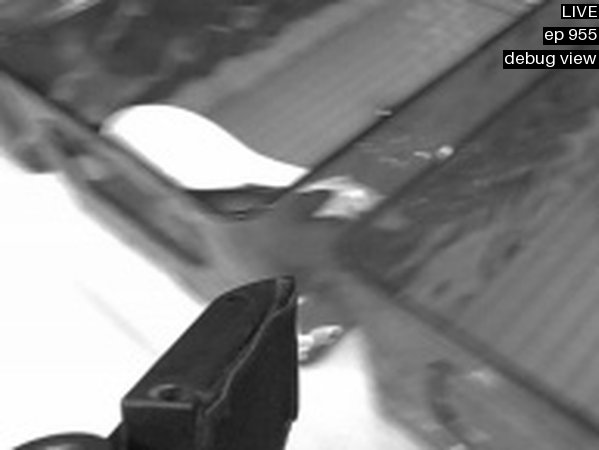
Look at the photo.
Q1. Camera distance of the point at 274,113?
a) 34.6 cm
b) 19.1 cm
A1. a

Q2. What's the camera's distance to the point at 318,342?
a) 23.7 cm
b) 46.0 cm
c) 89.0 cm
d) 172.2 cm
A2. a

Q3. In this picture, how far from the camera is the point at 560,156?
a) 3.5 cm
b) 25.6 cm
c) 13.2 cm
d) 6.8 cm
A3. b

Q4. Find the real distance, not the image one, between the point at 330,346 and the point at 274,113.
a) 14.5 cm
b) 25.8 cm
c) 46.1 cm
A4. a

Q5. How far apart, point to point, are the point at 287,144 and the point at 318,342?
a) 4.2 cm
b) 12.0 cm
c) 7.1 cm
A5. b

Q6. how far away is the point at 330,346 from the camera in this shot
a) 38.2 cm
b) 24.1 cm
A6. b

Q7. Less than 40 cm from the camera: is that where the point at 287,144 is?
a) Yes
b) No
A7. a

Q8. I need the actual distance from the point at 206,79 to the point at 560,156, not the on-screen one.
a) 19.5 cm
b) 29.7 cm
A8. a

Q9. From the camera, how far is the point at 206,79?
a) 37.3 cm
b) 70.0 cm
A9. a

